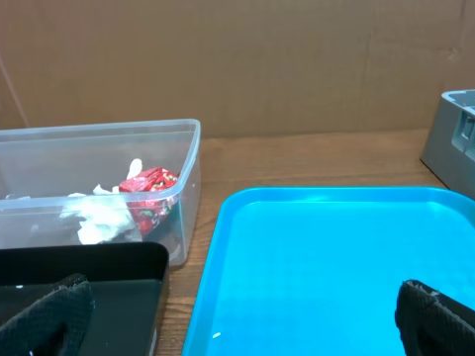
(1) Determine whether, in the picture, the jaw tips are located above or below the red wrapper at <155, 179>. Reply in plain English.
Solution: In the picture, the jaw tips are below the red wrapper at <155, 179>.
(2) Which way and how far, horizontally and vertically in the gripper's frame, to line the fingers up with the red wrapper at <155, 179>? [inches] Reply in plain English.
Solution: In the gripper's own frame, pointing the fingers straight at the red wrapper at <155, 179> calls for a shift of 4.1 in to the left and 3.6 in down.
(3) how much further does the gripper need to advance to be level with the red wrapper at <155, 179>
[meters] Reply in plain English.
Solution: Counting only the direction the gripper points, the red wrapper at <155, 179> is ahead of the jaw tips by 0.261 m.
